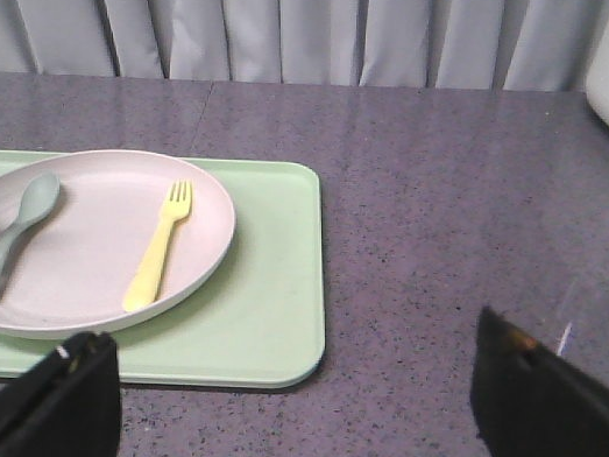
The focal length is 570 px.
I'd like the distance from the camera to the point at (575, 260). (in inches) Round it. 19 inches
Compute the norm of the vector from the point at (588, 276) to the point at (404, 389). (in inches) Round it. 8 inches
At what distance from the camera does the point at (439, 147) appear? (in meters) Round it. 0.62 meters
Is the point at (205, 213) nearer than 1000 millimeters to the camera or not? yes
